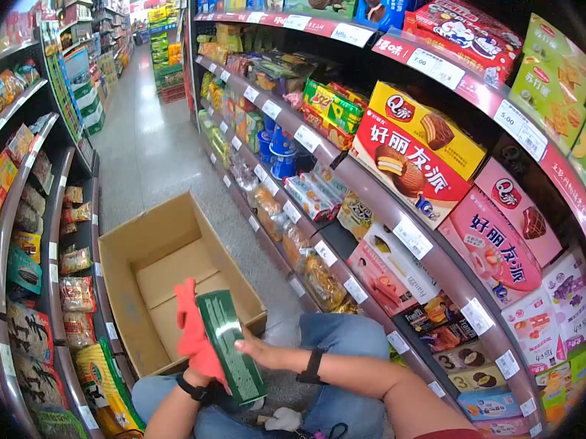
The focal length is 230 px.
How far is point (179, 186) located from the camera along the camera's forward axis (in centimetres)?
127.8

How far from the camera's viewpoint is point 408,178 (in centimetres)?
36.5

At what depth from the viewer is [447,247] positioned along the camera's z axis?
340 millimetres

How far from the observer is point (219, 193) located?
125.7 centimetres

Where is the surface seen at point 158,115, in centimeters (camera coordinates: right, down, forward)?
(-133.6, -102.5, 176.5)

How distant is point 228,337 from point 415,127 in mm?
464

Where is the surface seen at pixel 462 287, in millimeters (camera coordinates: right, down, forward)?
(310, 127, 312)

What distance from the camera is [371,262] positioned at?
546mm

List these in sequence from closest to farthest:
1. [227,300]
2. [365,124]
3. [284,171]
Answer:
[227,300] → [365,124] → [284,171]

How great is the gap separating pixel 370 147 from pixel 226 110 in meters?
0.814

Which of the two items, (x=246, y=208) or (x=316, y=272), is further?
(x=246, y=208)

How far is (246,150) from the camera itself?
0.910m

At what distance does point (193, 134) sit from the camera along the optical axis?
62.59 inches

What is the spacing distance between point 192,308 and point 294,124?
484mm

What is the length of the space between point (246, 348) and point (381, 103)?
483mm

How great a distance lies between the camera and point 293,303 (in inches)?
37.15

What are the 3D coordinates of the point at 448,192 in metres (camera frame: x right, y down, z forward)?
(0.263, -0.043, 0.313)

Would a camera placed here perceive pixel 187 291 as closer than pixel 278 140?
Yes

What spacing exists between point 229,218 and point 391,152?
0.954 m

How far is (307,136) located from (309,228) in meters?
0.306

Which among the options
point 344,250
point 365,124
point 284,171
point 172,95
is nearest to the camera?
point 365,124

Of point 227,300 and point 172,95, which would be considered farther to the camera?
point 172,95

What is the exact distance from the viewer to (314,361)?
35.3cm
